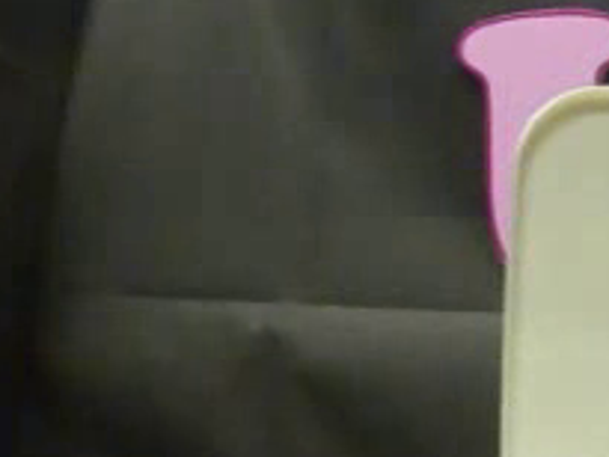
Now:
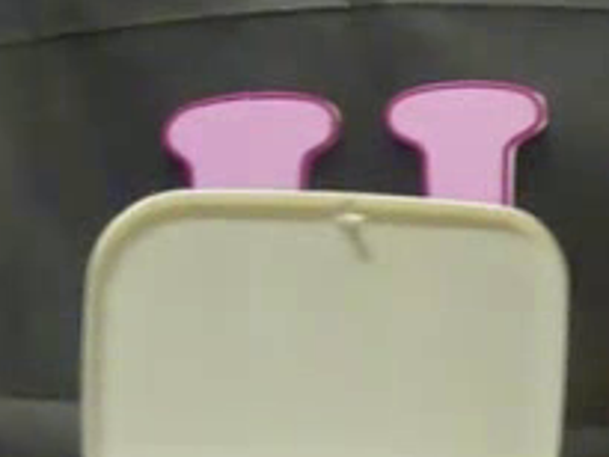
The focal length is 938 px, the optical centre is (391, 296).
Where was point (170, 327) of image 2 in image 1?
[577, 215]
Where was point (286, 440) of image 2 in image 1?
out of view
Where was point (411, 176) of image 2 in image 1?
out of view
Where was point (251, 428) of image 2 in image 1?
out of view
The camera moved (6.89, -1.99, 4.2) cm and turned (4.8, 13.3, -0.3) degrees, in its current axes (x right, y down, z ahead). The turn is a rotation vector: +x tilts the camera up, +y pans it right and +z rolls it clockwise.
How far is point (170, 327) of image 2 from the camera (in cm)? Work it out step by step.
In image 1: (577, 215)
Lens distortion: too large to triangulate
Estimated depth ≈ 33.3 cm
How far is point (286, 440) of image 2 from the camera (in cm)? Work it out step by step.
In image 1: out of view, so can't triangulate
Estimated depth ≈ 35.2 cm
